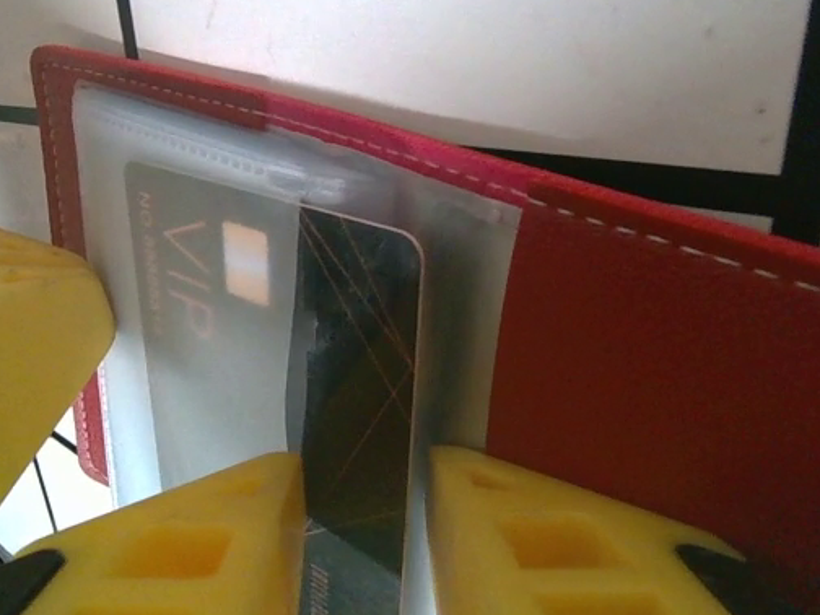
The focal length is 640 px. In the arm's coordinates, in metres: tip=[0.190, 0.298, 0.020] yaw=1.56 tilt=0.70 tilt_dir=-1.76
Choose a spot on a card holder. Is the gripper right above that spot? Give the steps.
Card holder: at (677, 370)
Going straight down, the gripper lands at: (365, 483)
Gap right in the picture ≈ 0.037 m
Gap up in the picture ≈ 0.030 m
Picture right, in the arm's axes = (cos(yaw), sin(yaw)) = (cos(1.56), sin(1.56)) = (0.011, 1.000)
Picture up, in the arm's axes = (-sin(yaw), cos(yaw)) = (-1.000, 0.011)
Move = gap right × picture right + gap up × picture up = 0.037 × (0.011, 1.000) + 0.030 × (-1.000, 0.011) = (-0.030, 0.037) m
New position = tip + move = (0.190, 0.298) + (-0.030, 0.037) = (0.160, 0.335) m
Distance to move = √((-0.030)² + 0.037²) = 0.048 m
Lined up (within 0.02 m)? 0.048 ≥ 0.02, so no
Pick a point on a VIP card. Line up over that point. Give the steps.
VIP card: at (205, 288)
Going straight down, the gripper lands at: (365, 483)
Gap right in the picture ≈ -0.030 m
Gap up in the picture ≈ 0.024 m
Picture right, in the arm's axes = (cos(yaw), sin(yaw)) = (cos(1.56), sin(1.56)) = (0.011, 1.000)
Picture up, in the arm's axes = (-sin(yaw), cos(yaw)) = (-1.000, 0.011)
Move = gap right × picture right + gap up × picture up = -0.030 × (0.011, 1.000) + 0.024 × (-1.000, 0.011) = (-0.024, -0.030) m
New position = tip + move = (0.190, 0.298) + (-0.024, -0.030) = (0.166, 0.268) m
Distance to move = √((-0.024)² + (-0.030)²) = 0.038 m
Already lined up (within 0.02 m)? 0.038 ≥ 0.02, so no
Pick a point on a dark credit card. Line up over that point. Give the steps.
Dark credit card: at (360, 337)
Going straight down, the gripper lands at: (365, 483)
Gap right in the picture ≈ 0.002 m
Gap up in the picture ≈ 0.025 m
Picture right, in the arm's axes = (cos(yaw), sin(yaw)) = (cos(1.56), sin(1.56)) = (0.011, 1.000)
Picture up, in the arm's axes = (-sin(yaw), cos(yaw)) = (-1.000, 0.011)
Move = gap right × picture right + gap up × picture up = 0.002 × (0.011, 1.000) + 0.025 × (-1.000, 0.011) = (-0.025, 0.002) m
New position = tip + move = (0.190, 0.298) + (-0.025, 0.002) = (0.165, 0.300) m
Distance to move = √((-0.025)² + 0.002²) = 0.025 m
Already lined up (within 0.02 m)? 0.025 ≥ 0.02, so no
